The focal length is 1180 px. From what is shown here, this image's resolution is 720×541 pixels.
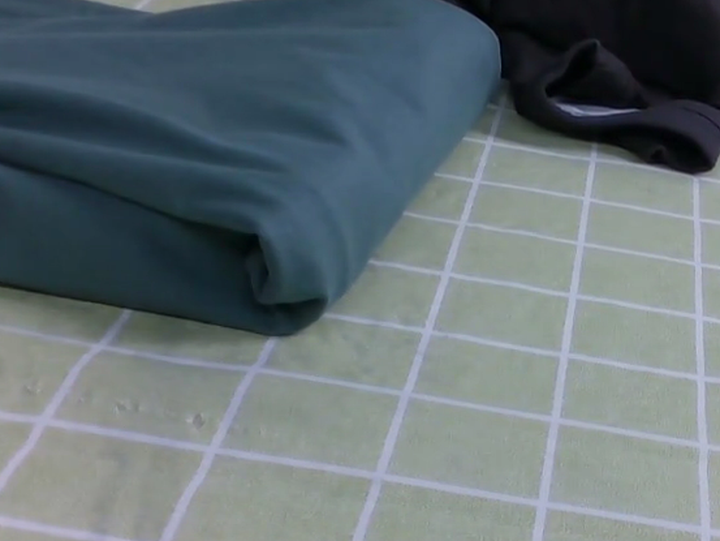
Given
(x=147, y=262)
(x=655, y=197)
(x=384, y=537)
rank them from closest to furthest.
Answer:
1. (x=384, y=537)
2. (x=147, y=262)
3. (x=655, y=197)

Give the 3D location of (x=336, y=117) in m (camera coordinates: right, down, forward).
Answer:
(-0.008, -0.057, 0.453)

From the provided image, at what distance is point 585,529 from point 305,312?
0.426 ft

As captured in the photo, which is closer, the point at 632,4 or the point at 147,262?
the point at 147,262

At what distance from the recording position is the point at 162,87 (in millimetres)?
472

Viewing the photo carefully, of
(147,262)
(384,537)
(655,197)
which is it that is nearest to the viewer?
(384,537)

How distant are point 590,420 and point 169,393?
0.13m

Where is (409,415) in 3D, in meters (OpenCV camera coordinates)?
(0.015, 0.046, 0.377)

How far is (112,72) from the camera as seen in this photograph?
19.08 inches

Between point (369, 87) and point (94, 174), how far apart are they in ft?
0.40

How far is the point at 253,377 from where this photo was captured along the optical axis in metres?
0.39

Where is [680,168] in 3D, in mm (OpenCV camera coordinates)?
(149, -49, 543)

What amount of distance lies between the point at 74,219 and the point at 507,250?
0.16 metres

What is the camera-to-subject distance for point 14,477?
344mm

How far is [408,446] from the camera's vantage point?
36.3cm

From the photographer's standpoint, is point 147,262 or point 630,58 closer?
point 147,262

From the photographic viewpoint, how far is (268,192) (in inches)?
15.62

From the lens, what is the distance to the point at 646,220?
19.61 inches

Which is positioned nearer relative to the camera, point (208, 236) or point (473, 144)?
point (208, 236)

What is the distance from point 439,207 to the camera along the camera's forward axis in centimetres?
49.7

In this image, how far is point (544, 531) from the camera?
13.12 inches

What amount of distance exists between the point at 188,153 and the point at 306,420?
0.10 metres

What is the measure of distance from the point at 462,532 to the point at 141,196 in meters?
0.15
